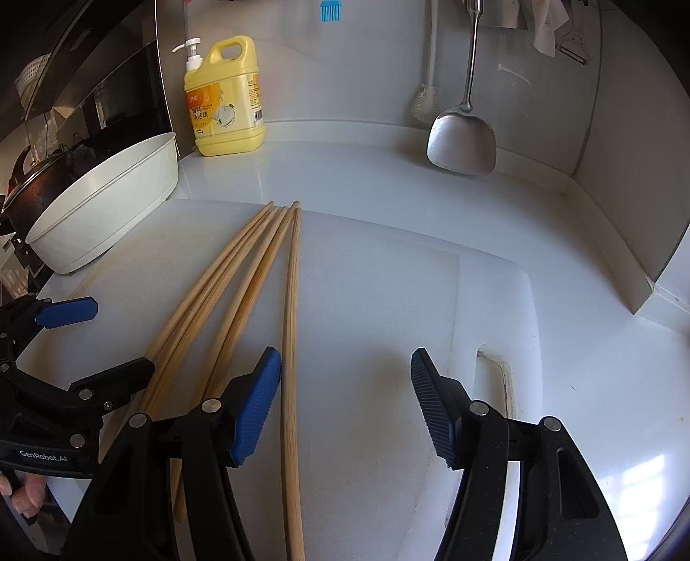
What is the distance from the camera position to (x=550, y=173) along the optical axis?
305mm

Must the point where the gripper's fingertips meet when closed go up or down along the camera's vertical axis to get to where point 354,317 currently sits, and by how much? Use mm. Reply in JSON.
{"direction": "up", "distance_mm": 24}

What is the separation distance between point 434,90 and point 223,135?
345 millimetres

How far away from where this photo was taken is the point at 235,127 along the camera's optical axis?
1.138 feet

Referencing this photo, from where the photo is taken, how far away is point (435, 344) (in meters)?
0.13

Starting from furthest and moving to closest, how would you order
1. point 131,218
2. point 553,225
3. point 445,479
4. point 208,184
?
point 208,184, point 553,225, point 131,218, point 445,479

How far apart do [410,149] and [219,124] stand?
1.050 ft

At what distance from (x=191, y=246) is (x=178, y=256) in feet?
0.05

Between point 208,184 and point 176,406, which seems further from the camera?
point 208,184

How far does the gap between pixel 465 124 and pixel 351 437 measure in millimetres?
352

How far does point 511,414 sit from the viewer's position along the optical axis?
0.349 feet

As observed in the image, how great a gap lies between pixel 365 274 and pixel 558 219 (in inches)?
11.45

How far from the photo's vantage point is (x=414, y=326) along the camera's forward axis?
14.2 cm

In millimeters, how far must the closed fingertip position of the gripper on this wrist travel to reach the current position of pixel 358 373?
7

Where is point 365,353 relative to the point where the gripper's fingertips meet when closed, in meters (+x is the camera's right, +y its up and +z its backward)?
(0.008, 0.007, -0.002)

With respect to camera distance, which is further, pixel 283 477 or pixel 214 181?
pixel 214 181

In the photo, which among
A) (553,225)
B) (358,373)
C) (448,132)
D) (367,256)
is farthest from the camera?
(448,132)

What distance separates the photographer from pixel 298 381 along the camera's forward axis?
4.75 inches

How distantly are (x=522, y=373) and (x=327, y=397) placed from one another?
107 millimetres

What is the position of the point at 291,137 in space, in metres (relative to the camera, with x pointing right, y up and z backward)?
(-0.099, 0.282, -0.408)

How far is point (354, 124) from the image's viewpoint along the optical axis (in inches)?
14.50

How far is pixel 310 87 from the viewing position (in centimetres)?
34.2

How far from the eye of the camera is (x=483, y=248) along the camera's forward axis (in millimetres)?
203

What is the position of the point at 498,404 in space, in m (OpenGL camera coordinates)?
(0.078, -0.056, -0.111)

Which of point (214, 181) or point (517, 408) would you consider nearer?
point (517, 408)

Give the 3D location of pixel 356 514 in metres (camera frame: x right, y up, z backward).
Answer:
(0.004, -0.089, -0.080)

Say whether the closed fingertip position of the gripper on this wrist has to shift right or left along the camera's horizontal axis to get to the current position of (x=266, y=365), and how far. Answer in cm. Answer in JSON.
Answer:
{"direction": "left", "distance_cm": 3.3}
